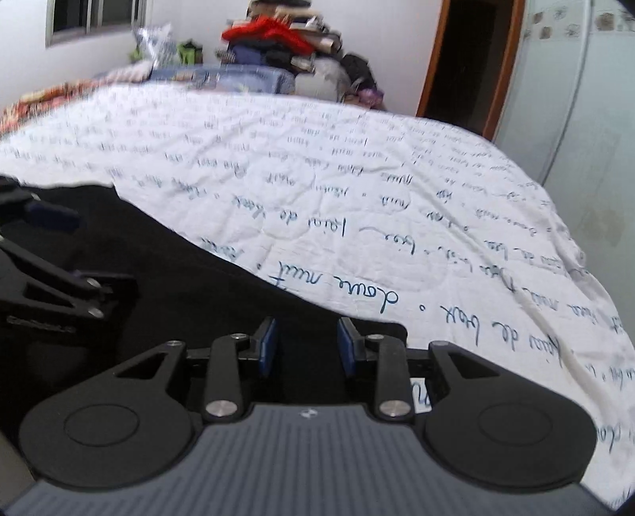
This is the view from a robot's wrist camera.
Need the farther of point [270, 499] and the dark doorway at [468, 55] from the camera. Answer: The dark doorway at [468, 55] is further away.
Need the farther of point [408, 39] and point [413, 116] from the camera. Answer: Point [413, 116] is further away.
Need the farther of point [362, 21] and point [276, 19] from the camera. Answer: Point [362, 21] is further away.
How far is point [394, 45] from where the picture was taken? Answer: 2.08 metres from the camera.
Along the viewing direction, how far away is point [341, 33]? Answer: Depth: 2.10 metres.
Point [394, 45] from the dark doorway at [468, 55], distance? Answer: roughly 1.81 metres
